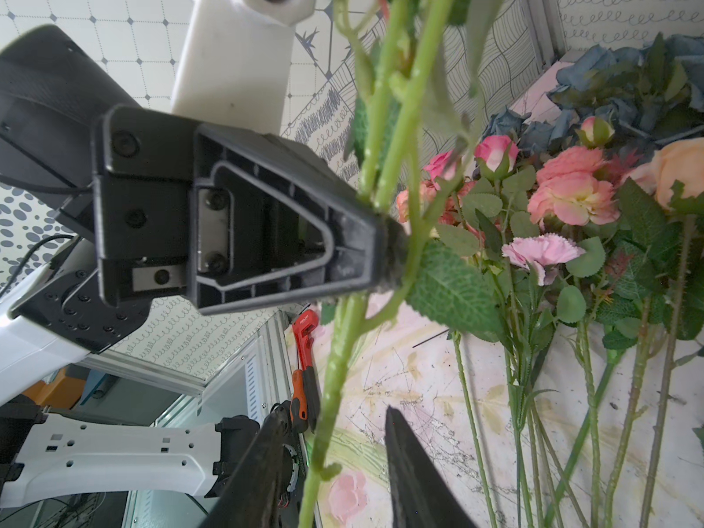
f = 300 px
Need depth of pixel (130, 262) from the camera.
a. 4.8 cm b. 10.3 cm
b

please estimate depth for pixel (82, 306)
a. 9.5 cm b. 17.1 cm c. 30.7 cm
b

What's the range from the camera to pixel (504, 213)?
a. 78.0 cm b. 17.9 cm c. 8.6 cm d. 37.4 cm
d

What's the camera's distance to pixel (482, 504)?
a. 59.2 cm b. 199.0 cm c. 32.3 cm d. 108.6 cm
c

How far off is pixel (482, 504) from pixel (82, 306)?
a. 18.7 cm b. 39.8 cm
b

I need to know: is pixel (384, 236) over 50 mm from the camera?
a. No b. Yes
b

